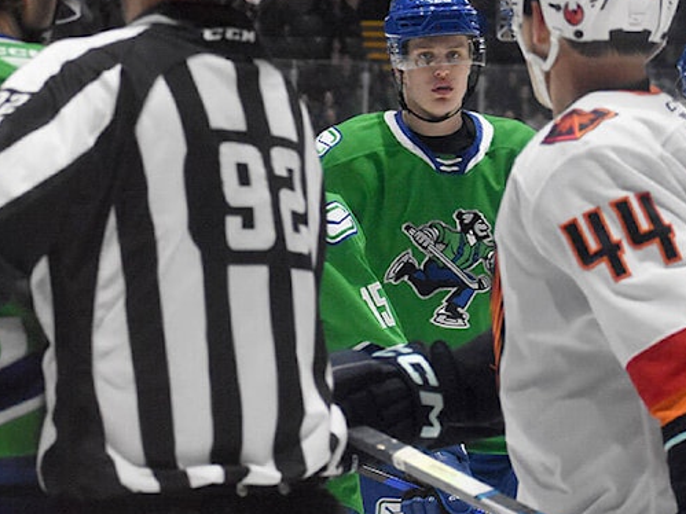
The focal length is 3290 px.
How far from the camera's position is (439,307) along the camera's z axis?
23.7 ft

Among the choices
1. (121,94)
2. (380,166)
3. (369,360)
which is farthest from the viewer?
(380,166)

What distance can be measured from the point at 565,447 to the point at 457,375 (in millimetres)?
630

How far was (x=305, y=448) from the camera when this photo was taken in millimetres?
3095

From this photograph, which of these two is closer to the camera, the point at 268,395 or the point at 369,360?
the point at 268,395

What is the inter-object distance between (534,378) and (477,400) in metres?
0.61

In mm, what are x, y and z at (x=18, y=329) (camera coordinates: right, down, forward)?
(-316, 70, 3204)

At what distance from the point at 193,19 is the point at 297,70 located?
57.8 ft

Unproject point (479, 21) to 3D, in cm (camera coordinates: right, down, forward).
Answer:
(31, -54, 752)

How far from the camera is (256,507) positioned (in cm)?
304

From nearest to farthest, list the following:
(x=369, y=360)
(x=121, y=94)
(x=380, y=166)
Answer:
(x=121, y=94) → (x=369, y=360) → (x=380, y=166)

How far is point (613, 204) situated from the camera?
10.4 ft

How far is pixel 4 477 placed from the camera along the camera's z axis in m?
3.29

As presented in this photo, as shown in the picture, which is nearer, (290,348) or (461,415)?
(290,348)

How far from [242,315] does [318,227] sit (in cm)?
25

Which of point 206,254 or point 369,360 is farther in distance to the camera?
point 369,360

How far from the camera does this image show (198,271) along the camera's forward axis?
2.96 m

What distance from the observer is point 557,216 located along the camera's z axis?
322 centimetres

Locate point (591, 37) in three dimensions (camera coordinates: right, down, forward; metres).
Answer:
(0.27, -0.24, 3.54)

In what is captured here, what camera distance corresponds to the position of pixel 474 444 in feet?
22.3

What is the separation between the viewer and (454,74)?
287 inches

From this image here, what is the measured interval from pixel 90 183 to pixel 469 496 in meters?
0.73

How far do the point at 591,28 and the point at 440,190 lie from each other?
12.0ft
